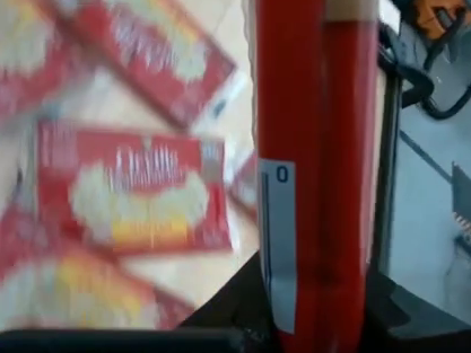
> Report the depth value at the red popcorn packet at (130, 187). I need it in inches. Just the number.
11
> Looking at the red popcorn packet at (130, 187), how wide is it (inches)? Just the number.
4
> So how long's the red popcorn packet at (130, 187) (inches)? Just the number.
6
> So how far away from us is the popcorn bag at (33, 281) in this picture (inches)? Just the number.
9
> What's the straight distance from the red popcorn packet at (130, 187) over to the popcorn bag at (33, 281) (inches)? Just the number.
4
